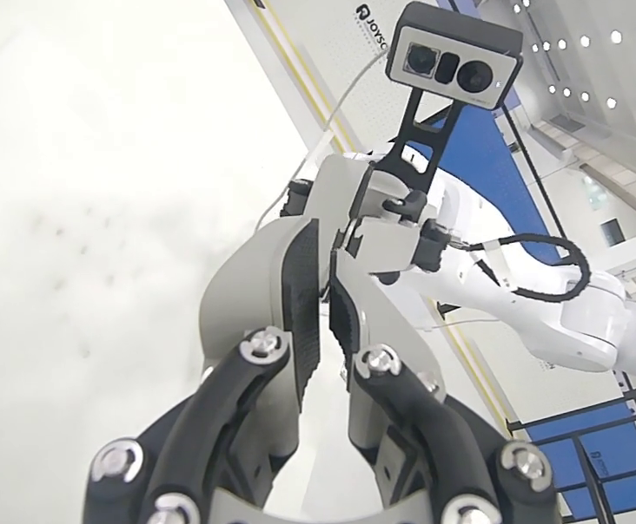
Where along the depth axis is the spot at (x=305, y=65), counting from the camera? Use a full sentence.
Relative to the camera, the spot at (x=305, y=65) sits at a depth of 2949 mm.
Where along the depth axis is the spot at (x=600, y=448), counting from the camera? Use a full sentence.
Relative to the camera, the spot at (x=600, y=448) sits at a depth of 3245 mm.
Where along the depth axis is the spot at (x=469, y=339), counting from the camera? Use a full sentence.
Relative to the camera, the spot at (x=469, y=339) sits at a depth of 3834 mm.
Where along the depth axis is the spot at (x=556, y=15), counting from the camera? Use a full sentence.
Relative to the camera, the spot at (x=556, y=15) sits at a depth of 7841 mm.
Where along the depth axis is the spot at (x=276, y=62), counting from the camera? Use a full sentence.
Relative to the camera, the spot at (x=276, y=62) sits at a depth of 2616 mm.
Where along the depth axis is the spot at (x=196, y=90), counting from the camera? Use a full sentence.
Relative to the camera, the spot at (x=196, y=90) sits at a depth of 451 mm.
